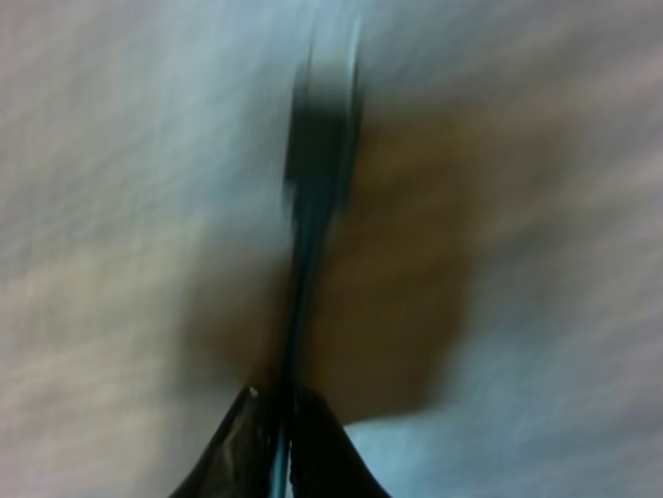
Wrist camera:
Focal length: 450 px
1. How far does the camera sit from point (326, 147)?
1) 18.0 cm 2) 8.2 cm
2)
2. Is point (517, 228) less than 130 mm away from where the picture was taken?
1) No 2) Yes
2)
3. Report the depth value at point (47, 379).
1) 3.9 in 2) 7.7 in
1)
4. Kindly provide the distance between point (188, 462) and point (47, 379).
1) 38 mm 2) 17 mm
1)
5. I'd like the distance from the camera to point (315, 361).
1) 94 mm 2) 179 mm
1)
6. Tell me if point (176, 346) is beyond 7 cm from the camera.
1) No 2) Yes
2)
